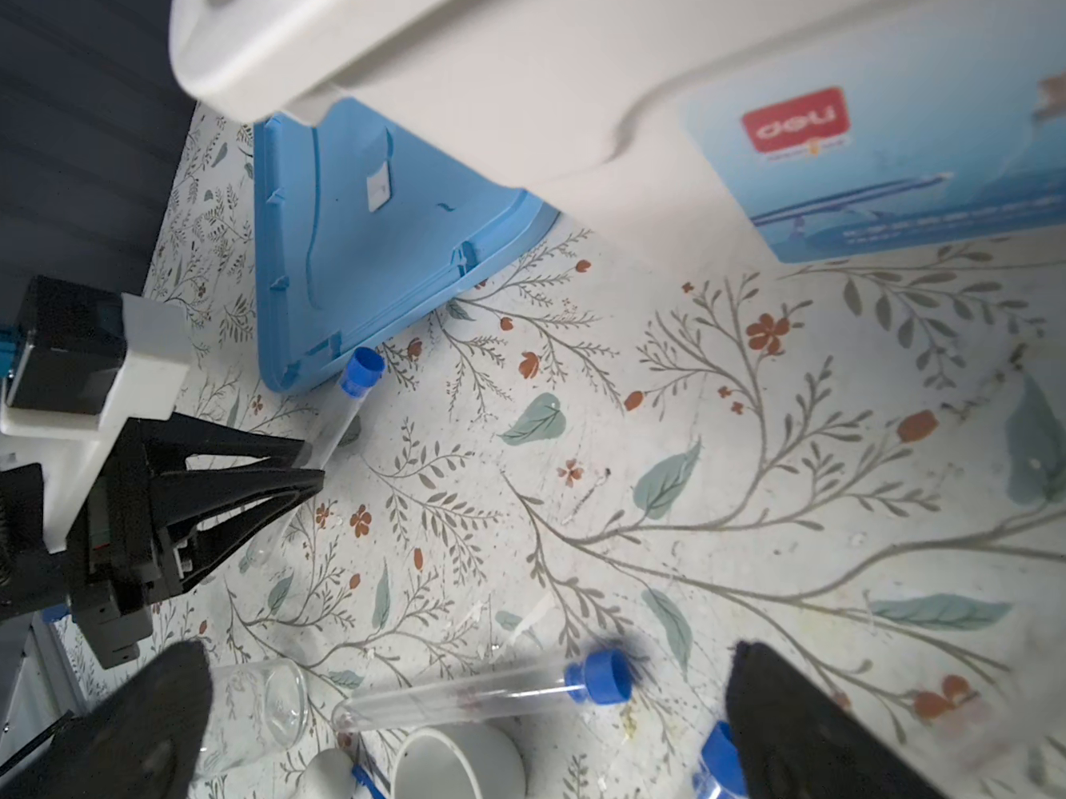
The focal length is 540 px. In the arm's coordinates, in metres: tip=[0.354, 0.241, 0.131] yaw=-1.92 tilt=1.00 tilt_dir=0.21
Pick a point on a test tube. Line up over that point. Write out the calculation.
Test tube: at (543, 686)
Spot straight below the gripper: (687, 619)
Offset right in the picture: about -0.060 m
Offset up in the picture: about -0.026 m
Picture right, in the arm's axes = (cos(yaw), sin(yaw)) = (cos(-1.92), sin(-1.92)) = (-0.342, -0.940)
Picture up, in the arm's axes = (-sin(yaw), cos(yaw)) = (0.940, -0.342)
Move = offset right * picture right + offset up * picture up = -0.060 * (-0.342, -0.940) + (-0.026) * (0.940, -0.342) = (-0.004, 0.065) m
New position = tip + move = (0.354, 0.241) + (-0.004, 0.065) = (0.350, 0.306) m
Length of the move = sqrt((-0.004)^2 + 0.065^2) = 0.065 m
Lined up before the move (within 0.02 m)? 0.065 >= 0.02, so no
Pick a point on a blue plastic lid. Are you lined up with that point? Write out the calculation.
Blue plastic lid: at (602, 673)
Spot straight below the gripper: (687, 619)
Offset right in the picture: about -0.027 m
Offset up in the picture: about -0.016 m
Picture right, in the arm's axes = (cos(yaw), sin(yaw)) = (cos(-1.92), sin(-1.92)) = (-0.342, -0.940)
Picture up, in the arm's axes = (-sin(yaw), cos(yaw)) = (0.940, -0.342)
Move = offset right * picture right + offset up * picture up = -0.027 * (-0.342, -0.940) + (-0.016) * (0.940, -0.342) = (-0.006, 0.031) m
New position = tip + move = (0.354, 0.241) + (-0.006, 0.031) = (0.348, 0.272) m
Length of the move = sqrt((-0.006)^2 + 0.031^2) = 0.032 m
Lined up (within 0.02 m)? 0.032 >= 0.02, so no
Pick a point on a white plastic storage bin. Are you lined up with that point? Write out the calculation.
White plastic storage bin: at (591, 43)
Spot straight below the gripper: (687, 619)
Offset right in the picture: about 0.043 m (as if seen from straight overhead; perspective puts the point's pixel left of the landing spot)
Offset up in the picture: about 0.084 m
Picture right, in the arm's axes = (cos(yaw), sin(yaw)) = (cos(-1.92), sin(-1.92)) = (-0.342, -0.940)
Picture up, in the arm's axes = (-sin(yaw), cos(yaw)) = (0.940, -0.342)
Move = offset right * picture right + offset up * picture up = 0.043 * (-0.342, -0.940) + 0.084 * (0.940, -0.342) = (0.064, -0.069) m
New position = tip + move = (0.354, 0.241) + (0.064, -0.069) = (0.418, 0.172) m
Length of the move = sqrt(0.064^2 + (-0.069)^2) = 0.094 m
Lined up (within 0.02 m)? 0.094 >= 0.02, so no
